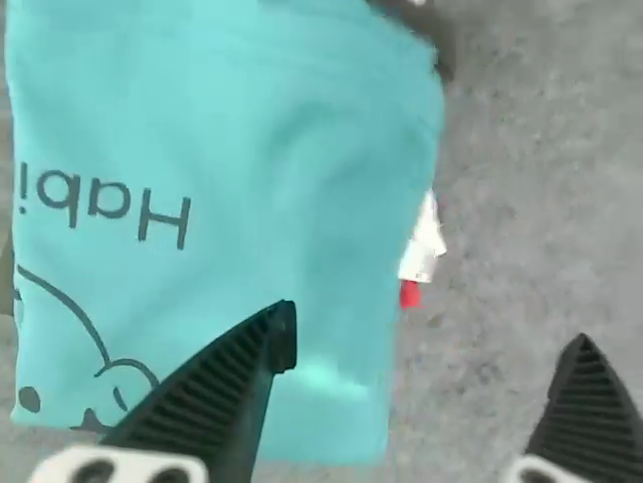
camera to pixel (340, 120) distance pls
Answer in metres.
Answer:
0.206 m
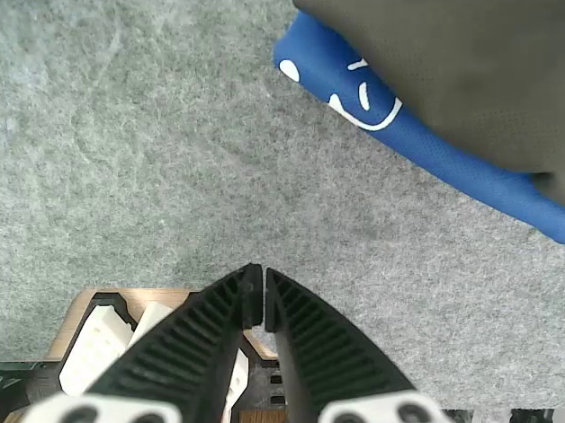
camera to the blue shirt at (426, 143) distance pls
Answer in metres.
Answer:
0.154 m
